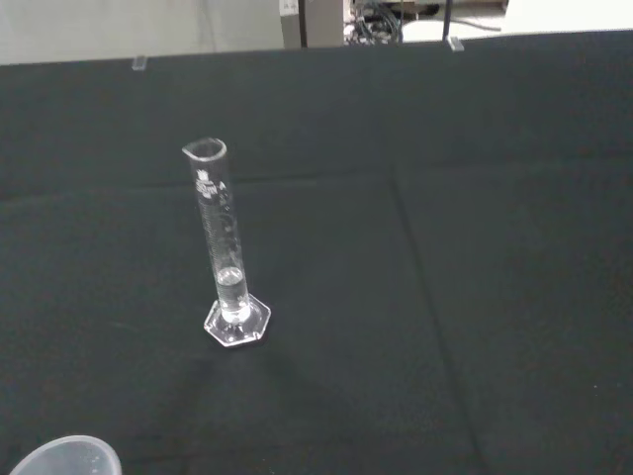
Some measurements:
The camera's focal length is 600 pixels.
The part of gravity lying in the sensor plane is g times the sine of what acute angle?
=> 47 deg
